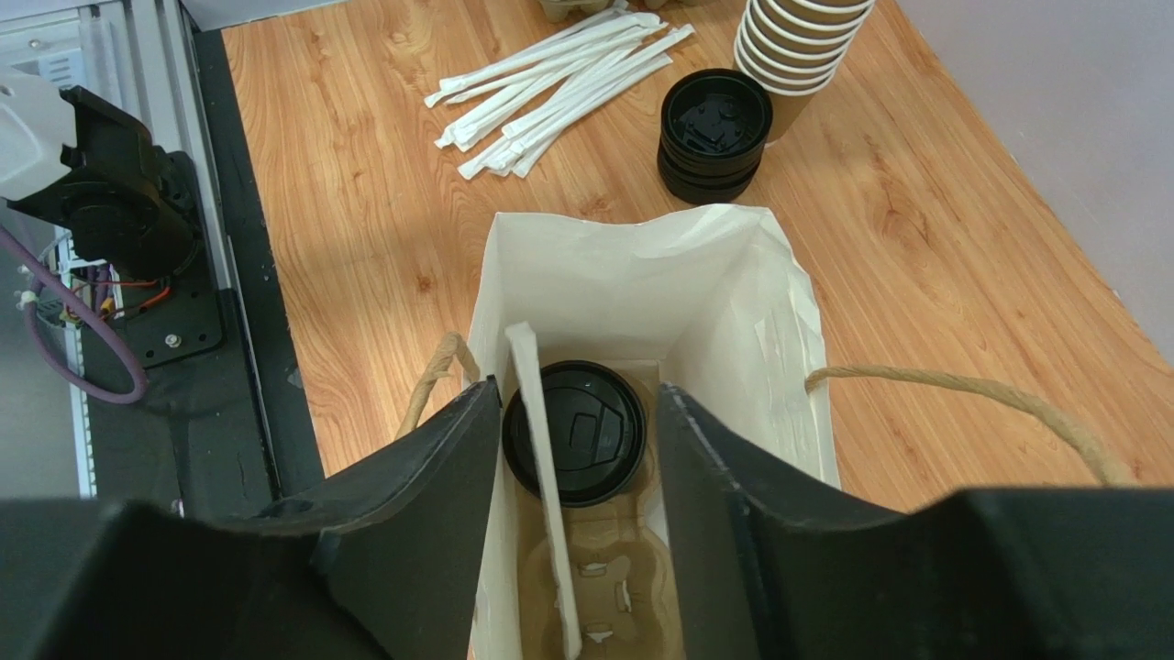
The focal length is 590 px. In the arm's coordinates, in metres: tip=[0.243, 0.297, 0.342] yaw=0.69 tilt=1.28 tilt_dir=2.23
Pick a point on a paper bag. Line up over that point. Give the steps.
Paper bag: at (670, 296)
Spot straight below the gripper: (546, 518)
Error right in the image ≈ 0.057 m
Error up in the image ≈ 0.091 m
Image right, in the arm's axes = (cos(yaw), sin(yaw)) = (cos(0.69), sin(0.69)) = (0.771, 0.637)
Image up, in the arm's axes = (-sin(yaw), cos(yaw)) = (-0.637, 0.771)
Move = error right × image right + error up × image up = 0.057 × (0.771, 0.637) + 0.091 × (-0.637, 0.771) = (-0.014, 0.106) m
New position = tip + move = (0.243, 0.297) + (-0.014, 0.106) = (0.229, 0.403) m
Length of the move = √((-0.014)² + 0.106²) = 0.107 m
Lined up to begin with (within 0.02 m)? 0.107 ≥ 0.02, so no
